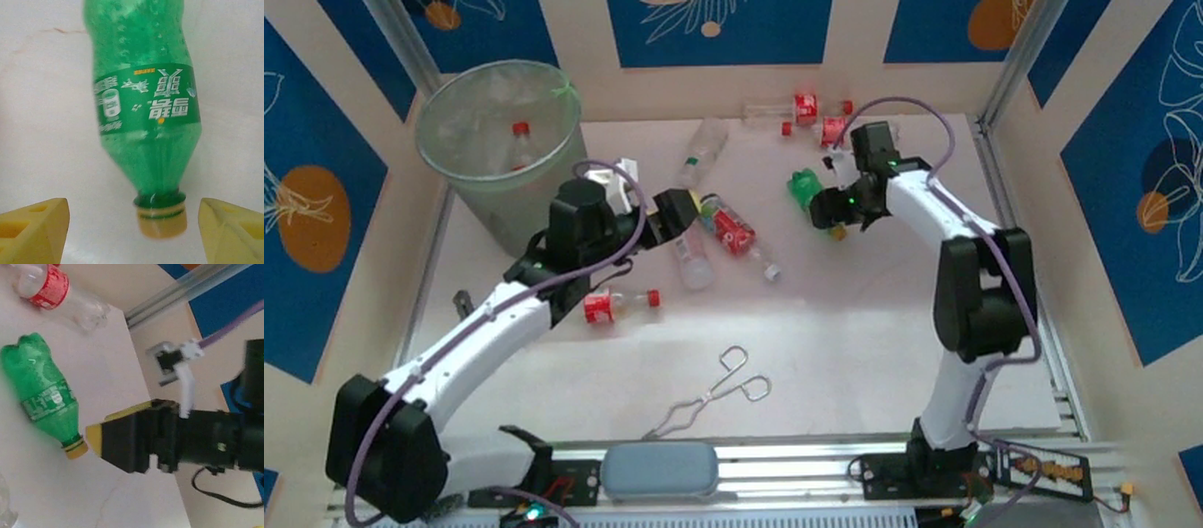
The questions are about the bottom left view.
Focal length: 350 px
1. Quick question, how long is the green bottle at pixel 42,391?
~0.146 m
2. Is the green bottle at pixel 42,391 more than 0.15 m in width? (Y/N)
N
3. depth from camera for the green bottle at pixel 42,391
~0.415 m
